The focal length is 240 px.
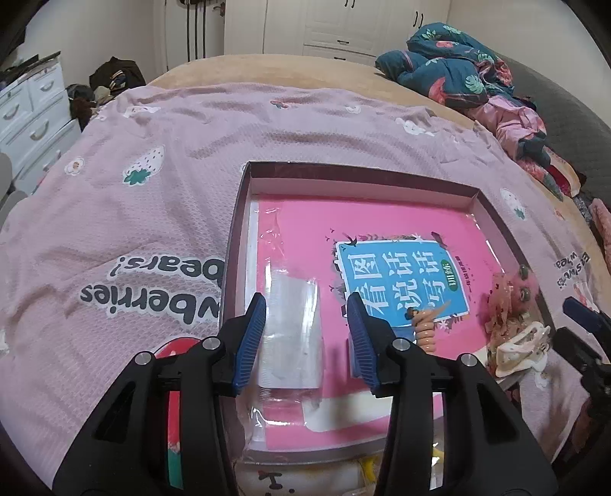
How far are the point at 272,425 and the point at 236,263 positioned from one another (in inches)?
4.29

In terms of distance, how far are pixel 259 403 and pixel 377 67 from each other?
147.4 cm

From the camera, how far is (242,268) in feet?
0.539

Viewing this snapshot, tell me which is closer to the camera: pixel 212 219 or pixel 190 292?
pixel 190 292

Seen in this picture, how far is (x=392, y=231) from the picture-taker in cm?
22.4

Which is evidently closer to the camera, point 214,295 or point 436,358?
point 436,358

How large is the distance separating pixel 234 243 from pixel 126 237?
0.114 m

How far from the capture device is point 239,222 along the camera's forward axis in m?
0.170

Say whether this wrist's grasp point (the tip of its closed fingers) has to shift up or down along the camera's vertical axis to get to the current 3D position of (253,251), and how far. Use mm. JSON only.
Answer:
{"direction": "up", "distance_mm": 28}

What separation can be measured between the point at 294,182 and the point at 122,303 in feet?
0.622

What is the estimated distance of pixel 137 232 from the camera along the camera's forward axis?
172mm

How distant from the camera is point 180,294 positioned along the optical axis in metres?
0.150

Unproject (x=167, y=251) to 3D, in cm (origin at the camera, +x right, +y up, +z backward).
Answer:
(-11.1, -0.7, -16.7)

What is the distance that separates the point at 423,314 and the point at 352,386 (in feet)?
0.236

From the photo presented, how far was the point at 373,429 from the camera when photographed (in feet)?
0.363

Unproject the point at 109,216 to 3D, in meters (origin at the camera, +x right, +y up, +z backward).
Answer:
(-0.198, 0.028, -0.176)

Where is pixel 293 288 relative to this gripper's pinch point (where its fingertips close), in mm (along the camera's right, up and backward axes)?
(-7, 6, -15)

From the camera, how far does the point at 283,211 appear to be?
0.221 meters

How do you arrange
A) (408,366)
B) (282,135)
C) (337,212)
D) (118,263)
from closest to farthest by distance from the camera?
(408,366) < (118,263) < (337,212) < (282,135)

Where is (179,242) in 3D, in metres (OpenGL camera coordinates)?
(-0.102, 0.000, -0.173)

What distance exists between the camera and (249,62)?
824 mm

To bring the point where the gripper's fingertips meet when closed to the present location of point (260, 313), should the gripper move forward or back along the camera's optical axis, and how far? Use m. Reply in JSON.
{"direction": "back", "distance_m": 0.020}

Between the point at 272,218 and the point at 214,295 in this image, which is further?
the point at 272,218

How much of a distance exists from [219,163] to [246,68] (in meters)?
0.753

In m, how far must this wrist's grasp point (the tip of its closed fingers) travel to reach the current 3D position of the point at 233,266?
0.052

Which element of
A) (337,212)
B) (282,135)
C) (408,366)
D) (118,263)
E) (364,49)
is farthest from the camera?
(364,49)

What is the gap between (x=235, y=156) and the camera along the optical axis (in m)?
0.254
